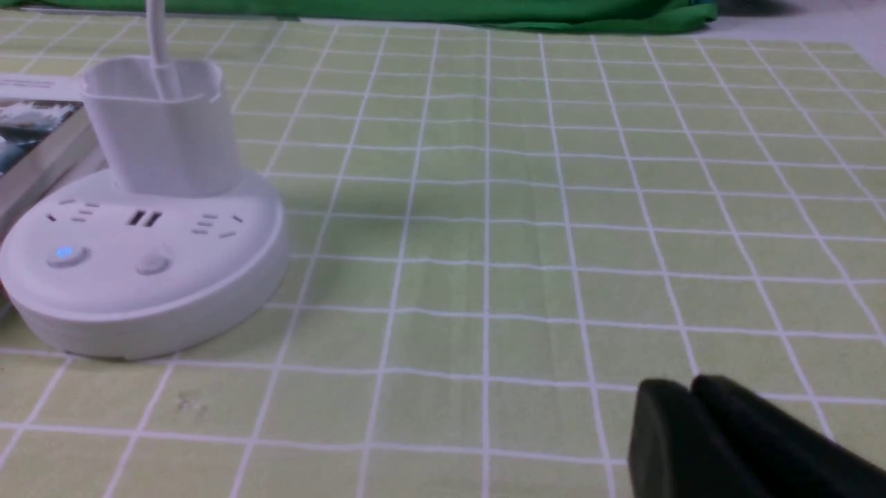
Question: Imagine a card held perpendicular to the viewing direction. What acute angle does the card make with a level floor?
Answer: about 51°

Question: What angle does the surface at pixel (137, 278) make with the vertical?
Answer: about 83°

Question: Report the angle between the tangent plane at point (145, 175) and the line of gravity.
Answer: about 0°

